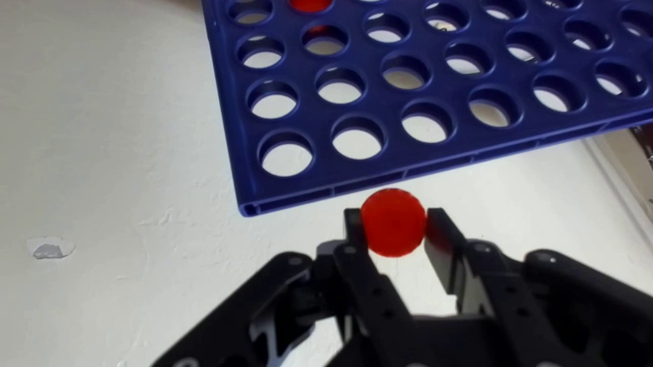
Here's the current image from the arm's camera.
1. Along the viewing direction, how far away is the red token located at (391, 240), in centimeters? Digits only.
15.8
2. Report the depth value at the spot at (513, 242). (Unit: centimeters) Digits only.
57.5
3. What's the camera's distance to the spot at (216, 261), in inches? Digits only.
10.4
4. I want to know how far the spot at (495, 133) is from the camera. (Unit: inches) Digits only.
6.8
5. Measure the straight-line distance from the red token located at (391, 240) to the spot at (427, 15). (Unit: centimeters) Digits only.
13.4
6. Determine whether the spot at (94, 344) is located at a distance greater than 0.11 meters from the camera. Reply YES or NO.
YES.
